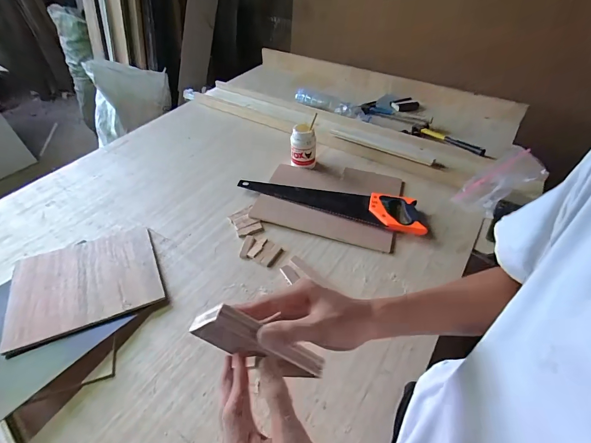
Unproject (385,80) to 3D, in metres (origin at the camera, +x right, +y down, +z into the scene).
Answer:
(0.363, -0.573, 1.280)

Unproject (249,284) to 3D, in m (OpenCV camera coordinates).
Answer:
(-0.106, 0.143, 0.713)

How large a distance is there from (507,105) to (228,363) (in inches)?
50.14

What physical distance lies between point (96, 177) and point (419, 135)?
3.527 feet

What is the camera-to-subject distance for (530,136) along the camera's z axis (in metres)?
1.13

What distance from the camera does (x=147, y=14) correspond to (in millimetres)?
1945

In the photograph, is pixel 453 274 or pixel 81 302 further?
pixel 453 274

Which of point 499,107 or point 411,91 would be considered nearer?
point 499,107

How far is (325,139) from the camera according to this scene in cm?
107.5

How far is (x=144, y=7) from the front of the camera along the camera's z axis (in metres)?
1.93

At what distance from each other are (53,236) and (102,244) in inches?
6.92

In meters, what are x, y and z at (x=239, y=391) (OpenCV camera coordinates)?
(-0.048, 0.147, 0.268)

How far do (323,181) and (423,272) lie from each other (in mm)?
381

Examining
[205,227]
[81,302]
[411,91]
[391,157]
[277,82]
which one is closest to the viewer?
[81,302]

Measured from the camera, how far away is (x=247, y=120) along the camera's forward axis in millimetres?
1209

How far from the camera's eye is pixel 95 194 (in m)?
0.94

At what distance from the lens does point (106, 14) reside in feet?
6.35

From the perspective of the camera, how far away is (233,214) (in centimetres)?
86.1

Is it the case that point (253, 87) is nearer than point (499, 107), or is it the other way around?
point (499, 107)

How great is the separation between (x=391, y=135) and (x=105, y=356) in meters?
0.99

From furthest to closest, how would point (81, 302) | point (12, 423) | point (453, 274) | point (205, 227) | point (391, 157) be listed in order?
point (391, 157) → point (205, 227) → point (453, 274) → point (81, 302) → point (12, 423)

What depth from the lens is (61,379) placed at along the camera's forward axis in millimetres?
558

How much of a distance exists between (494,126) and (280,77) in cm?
93.9
